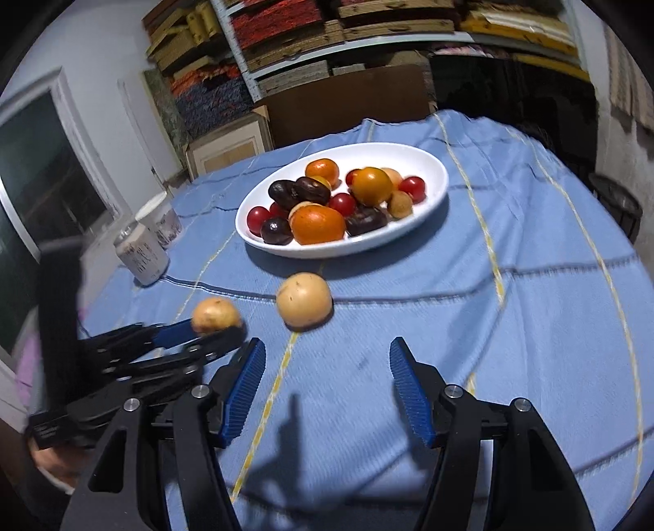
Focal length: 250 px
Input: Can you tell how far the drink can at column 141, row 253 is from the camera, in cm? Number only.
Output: 28.8
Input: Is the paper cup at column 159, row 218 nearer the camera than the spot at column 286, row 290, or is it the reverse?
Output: spot at column 286, row 290
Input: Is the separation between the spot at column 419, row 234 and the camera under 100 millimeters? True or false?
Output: False
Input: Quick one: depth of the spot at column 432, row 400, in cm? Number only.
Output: 7.1
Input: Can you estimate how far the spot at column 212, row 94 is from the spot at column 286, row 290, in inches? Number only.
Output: 64.3
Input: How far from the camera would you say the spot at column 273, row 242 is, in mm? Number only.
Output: 254
